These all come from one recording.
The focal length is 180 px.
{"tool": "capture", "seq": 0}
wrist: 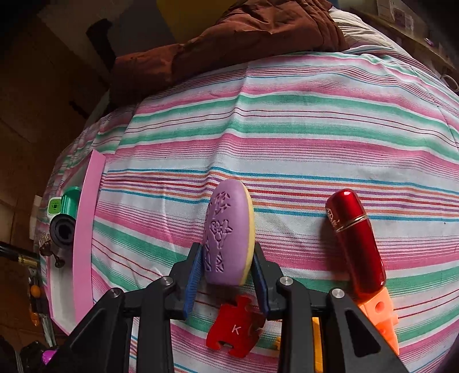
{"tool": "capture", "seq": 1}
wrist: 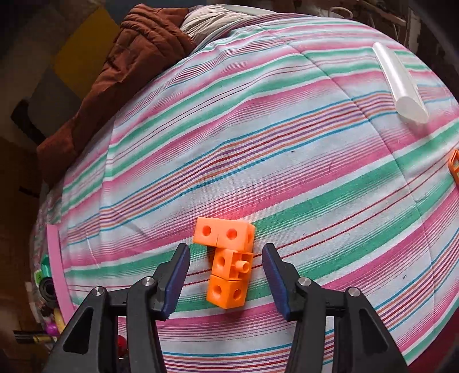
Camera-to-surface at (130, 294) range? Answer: 62 mm
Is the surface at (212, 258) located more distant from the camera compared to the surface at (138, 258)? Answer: No
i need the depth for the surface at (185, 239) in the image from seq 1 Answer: 150 mm
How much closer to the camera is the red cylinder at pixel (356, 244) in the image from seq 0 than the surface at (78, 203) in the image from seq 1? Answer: 154 mm
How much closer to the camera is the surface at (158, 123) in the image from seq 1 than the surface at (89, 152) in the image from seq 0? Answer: 96 mm
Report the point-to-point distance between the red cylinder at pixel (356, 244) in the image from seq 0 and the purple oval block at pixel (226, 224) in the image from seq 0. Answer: 81 mm
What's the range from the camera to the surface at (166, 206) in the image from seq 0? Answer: 164 mm
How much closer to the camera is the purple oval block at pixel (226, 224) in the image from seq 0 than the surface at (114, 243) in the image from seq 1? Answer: 73 mm
